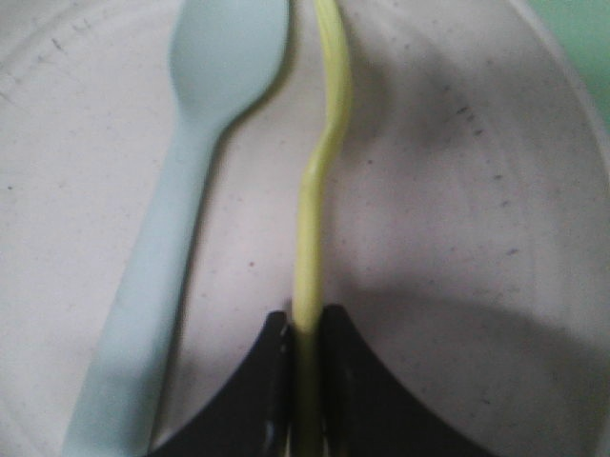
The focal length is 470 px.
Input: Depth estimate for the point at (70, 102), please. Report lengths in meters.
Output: 0.135
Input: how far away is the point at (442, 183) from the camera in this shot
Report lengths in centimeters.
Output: 13.0
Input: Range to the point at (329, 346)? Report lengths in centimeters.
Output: 9.5
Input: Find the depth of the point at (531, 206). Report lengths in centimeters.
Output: 12.7
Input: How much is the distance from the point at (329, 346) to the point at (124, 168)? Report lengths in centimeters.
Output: 7.8
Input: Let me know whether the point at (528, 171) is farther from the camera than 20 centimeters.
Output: No.
